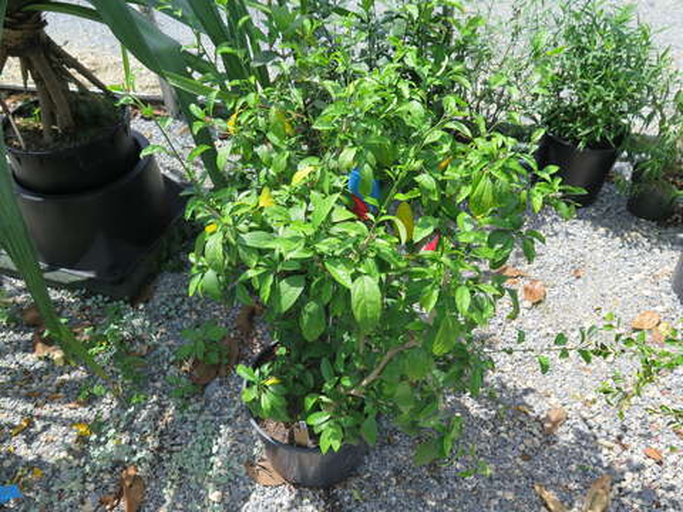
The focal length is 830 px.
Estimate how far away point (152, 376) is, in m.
2.197
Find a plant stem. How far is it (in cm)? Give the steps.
Location: (382, 366)
Edge pixels: (352, 394), (414, 339)
Span in the image = √((414 − 352)² + (394 − 339)²) = 83 px
Actual span ≈ 16.2 cm
Depth = focal length × actual span ÷ span in the image = 830 × 16.2 ÷ 83 = 162.0 cm
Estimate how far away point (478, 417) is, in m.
2.098
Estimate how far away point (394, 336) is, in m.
1.542
